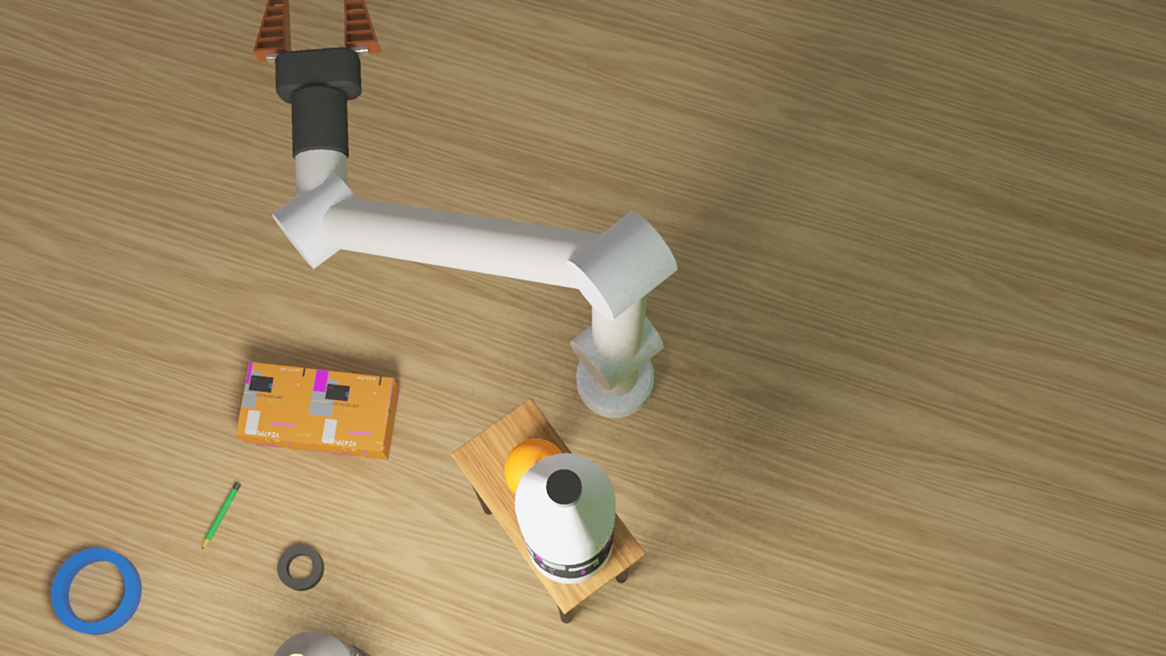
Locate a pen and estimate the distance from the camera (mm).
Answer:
[221,514], 1790 mm

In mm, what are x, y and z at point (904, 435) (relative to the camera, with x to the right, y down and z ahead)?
(402, 135, 1819)

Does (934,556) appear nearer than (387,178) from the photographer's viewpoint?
Yes

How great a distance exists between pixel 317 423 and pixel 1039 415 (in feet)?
2.947

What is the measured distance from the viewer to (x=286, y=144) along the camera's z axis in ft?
6.356

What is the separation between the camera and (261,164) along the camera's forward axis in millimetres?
1929

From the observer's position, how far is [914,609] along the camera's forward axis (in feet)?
5.770

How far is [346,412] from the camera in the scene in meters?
1.776

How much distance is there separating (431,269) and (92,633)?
609 mm

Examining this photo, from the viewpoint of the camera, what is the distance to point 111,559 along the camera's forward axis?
1.759 meters

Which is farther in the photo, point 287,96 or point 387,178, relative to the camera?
point 387,178

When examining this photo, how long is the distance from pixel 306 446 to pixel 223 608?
0.218 meters

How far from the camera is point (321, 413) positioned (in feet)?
5.828

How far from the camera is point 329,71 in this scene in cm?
158.9

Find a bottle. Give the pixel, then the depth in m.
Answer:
[567, 517], 1.221 m

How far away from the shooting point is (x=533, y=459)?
145.8cm

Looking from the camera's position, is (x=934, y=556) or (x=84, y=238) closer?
(x=934, y=556)

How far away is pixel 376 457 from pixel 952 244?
0.789 metres

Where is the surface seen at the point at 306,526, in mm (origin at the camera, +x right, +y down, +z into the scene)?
(-341, 245, 1793)
